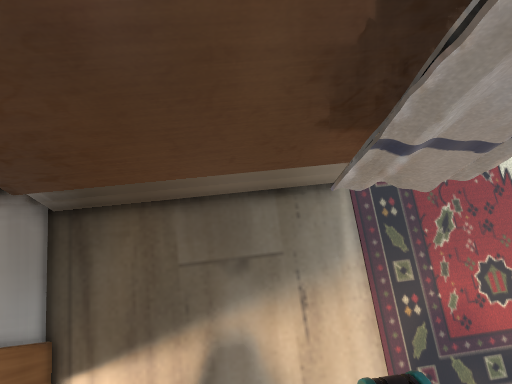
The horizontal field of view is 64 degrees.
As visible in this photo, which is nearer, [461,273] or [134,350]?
[134,350]

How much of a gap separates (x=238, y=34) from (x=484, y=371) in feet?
2.348

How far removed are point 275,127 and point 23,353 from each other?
0.478m

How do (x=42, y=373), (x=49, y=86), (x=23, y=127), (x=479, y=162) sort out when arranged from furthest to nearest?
(x=42, y=373) > (x=479, y=162) > (x=23, y=127) > (x=49, y=86)

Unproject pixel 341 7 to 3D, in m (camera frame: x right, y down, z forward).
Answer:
(0.065, -0.140, 0.308)

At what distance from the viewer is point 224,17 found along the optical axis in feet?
0.992

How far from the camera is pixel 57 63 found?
0.328 metres

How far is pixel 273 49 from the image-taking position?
34.7 centimetres

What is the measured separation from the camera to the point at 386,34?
34.7 centimetres

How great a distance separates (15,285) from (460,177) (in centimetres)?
63.9

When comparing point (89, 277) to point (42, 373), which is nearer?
point (42, 373)

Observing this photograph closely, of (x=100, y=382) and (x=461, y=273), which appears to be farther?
(x=461, y=273)

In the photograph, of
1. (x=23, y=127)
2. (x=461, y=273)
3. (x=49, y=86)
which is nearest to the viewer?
(x=49, y=86)

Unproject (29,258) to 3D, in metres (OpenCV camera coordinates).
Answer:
(-0.364, 0.107, 0.654)

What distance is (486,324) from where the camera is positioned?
0.735 meters

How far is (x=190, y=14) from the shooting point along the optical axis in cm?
29.5

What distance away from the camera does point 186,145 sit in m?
0.510

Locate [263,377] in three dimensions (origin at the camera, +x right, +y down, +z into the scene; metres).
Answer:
(0.013, 0.313, 0.687)

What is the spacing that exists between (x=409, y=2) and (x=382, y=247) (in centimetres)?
52.9

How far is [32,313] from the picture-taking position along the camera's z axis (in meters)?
0.645

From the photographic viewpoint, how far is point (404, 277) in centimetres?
75.0

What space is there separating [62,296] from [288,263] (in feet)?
1.312

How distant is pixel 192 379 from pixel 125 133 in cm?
44.0
